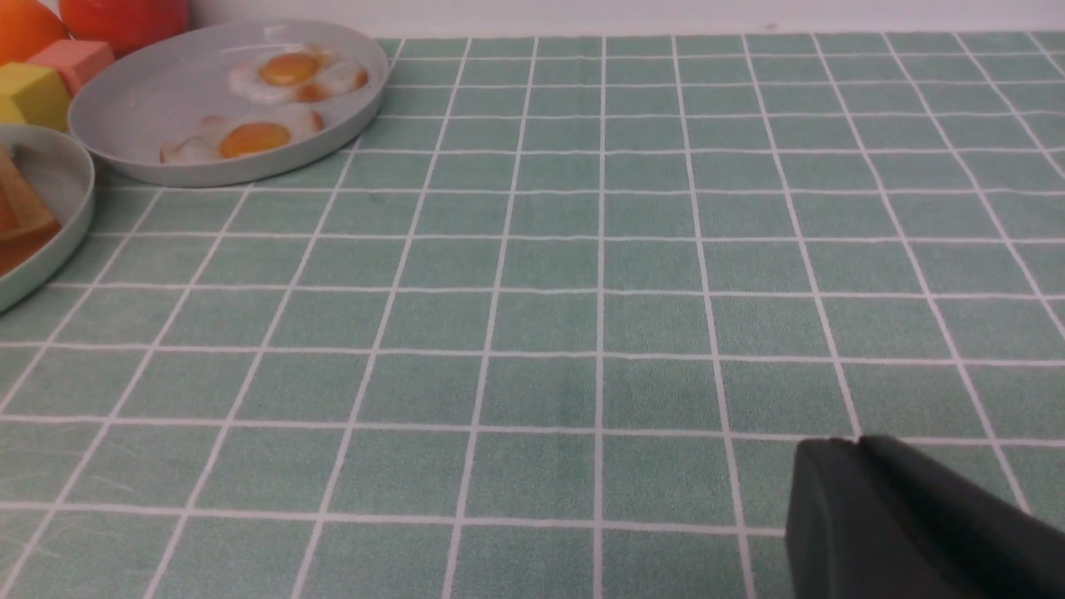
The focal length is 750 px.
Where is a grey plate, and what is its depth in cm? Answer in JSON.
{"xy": [160, 88], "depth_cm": 49.2}
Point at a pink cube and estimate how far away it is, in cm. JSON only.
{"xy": [79, 59], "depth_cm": 46.3}
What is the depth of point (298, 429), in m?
0.294
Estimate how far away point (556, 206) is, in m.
0.392
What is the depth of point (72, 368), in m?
0.323
